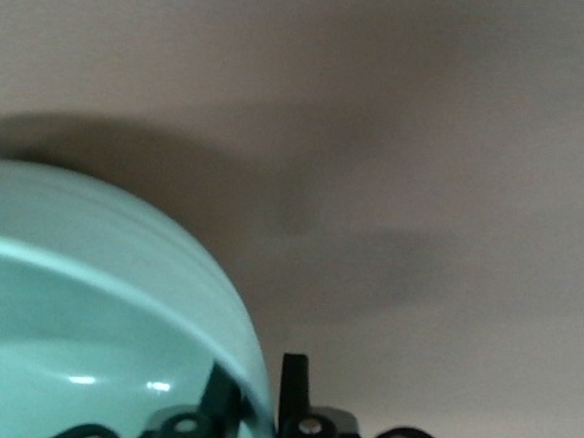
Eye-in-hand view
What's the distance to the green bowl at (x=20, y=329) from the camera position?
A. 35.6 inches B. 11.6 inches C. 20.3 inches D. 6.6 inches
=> D. 6.6 inches
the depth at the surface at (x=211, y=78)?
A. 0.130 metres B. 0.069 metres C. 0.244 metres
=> A. 0.130 metres
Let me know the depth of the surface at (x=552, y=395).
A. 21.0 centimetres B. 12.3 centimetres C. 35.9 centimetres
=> A. 21.0 centimetres
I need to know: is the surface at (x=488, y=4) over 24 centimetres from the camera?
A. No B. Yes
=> A. No
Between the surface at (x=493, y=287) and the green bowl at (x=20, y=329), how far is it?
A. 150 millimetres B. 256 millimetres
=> A. 150 millimetres
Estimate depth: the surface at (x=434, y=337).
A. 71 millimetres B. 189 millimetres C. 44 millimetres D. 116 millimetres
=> B. 189 millimetres
